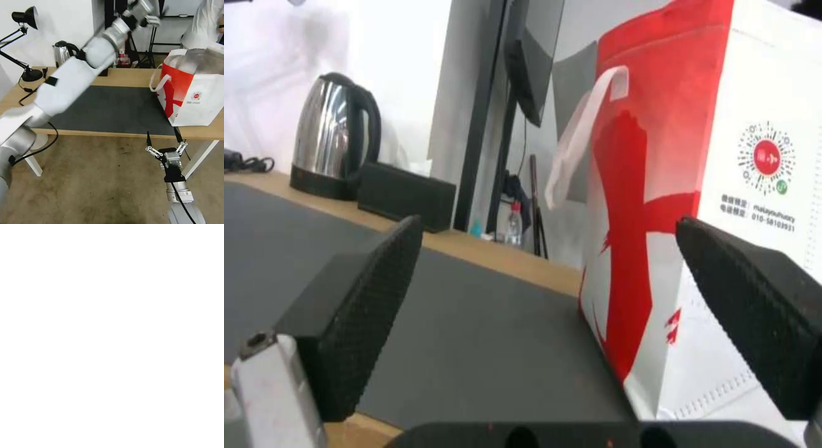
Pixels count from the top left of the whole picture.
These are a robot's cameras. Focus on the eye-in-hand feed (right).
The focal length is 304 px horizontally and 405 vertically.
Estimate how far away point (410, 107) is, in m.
0.870
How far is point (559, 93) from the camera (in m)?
1.838
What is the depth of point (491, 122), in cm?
115.5
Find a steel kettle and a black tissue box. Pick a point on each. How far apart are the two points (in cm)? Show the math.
Steel kettle: pixel (332, 140), depth ≈ 76.9 cm
Black tissue box: pixel (404, 193), depth ≈ 76.5 cm
Offset across the image ≈ 21.5 cm
Depth offset = 76.9 − 76.5 = 0.4 cm
Distance = √(offset across the image² + depth offset²) = √(21.5² + 0.4²) = 21.5 cm
